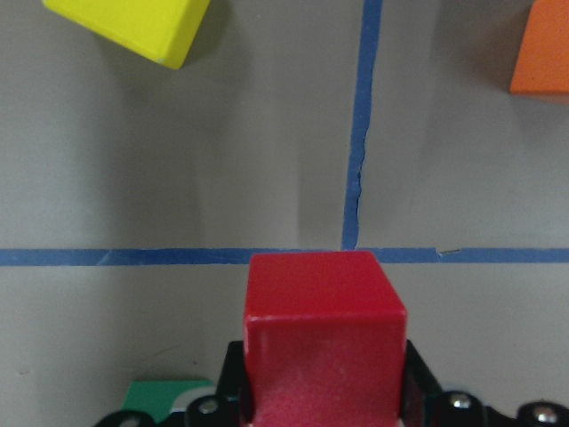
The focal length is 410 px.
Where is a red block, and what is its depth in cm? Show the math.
Position in the image: (326, 315)
Endpoints: (244, 339), (404, 339)
Span in the image = 404 - 244 = 160 px
Actual span: about 4.9 cm
Depth = focal length * actual span / span in the image = 410 * 4.9 / 160 = 12.6 cm
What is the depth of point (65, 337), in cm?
24.2
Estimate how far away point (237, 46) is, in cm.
21.0
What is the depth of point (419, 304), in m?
0.26
